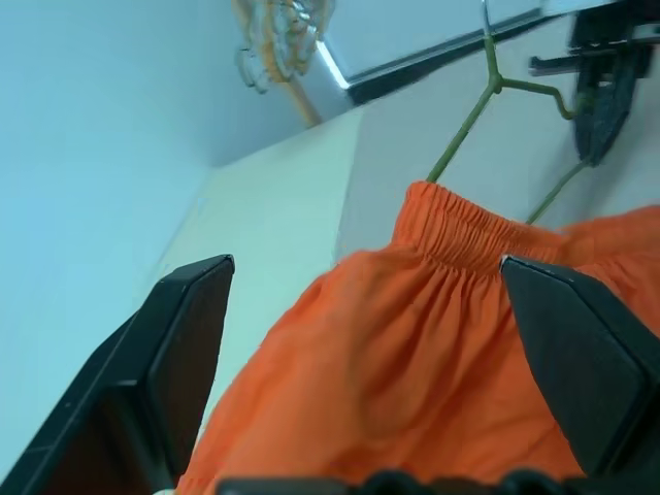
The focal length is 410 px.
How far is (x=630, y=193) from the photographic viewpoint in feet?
1.057

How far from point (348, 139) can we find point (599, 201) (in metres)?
0.434

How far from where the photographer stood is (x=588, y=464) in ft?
0.238

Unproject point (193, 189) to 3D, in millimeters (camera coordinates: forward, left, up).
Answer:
(815, 274, 118)

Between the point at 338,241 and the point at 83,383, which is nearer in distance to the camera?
the point at 83,383

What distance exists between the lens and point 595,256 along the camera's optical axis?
243 millimetres

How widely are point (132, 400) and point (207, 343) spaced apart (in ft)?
0.074

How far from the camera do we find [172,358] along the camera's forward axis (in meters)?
0.067

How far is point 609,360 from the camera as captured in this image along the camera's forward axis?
68mm

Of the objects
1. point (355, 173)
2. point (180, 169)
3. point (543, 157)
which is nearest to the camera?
point (543, 157)

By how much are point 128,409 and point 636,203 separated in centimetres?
37.2

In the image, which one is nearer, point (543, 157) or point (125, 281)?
point (543, 157)

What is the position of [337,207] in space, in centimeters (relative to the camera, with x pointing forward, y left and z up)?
(54.8, -1.0, 5.4)

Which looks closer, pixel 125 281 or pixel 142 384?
pixel 142 384

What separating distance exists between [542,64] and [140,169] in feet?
2.117

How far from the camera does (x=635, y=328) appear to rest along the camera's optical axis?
2.67 inches

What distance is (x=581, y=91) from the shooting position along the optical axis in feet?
0.924

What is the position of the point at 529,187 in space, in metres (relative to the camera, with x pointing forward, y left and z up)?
(0.392, -0.192, 0.059)

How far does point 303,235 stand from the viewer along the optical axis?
1.788ft

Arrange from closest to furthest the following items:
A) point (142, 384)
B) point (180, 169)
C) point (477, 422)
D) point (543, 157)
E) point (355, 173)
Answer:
point (142, 384) → point (477, 422) → point (543, 157) → point (355, 173) → point (180, 169)

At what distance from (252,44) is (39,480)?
2.473 ft

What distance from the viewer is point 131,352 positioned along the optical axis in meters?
0.064

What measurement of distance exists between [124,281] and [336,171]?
1.250 feet
